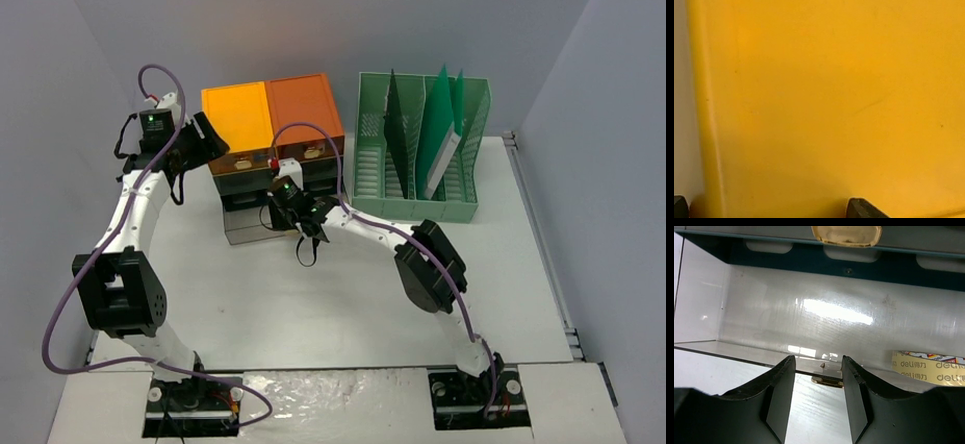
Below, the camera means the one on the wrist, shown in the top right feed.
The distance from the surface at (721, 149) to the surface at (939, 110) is 4 in.
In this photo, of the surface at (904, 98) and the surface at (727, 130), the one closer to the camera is the surface at (727, 130).
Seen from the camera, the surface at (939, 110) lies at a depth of 7 in.
